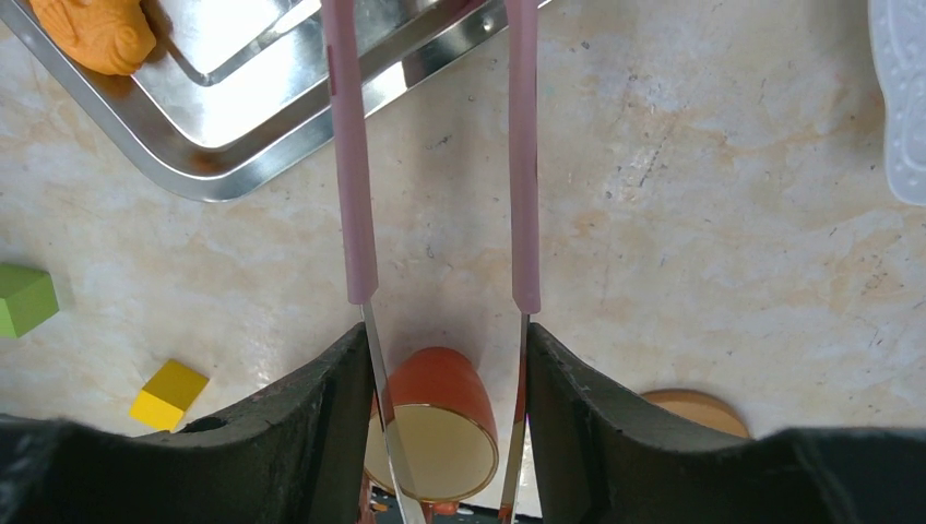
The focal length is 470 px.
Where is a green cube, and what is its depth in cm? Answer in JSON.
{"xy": [27, 292], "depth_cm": 23.3}
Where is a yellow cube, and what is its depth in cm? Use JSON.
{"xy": [171, 390], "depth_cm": 25.4}
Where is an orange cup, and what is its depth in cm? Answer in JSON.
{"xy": [444, 419], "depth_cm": 19.6}
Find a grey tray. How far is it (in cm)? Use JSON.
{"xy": [216, 117], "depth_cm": 19.7}
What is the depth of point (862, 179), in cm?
19.1
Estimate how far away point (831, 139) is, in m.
0.18
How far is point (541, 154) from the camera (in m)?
0.20
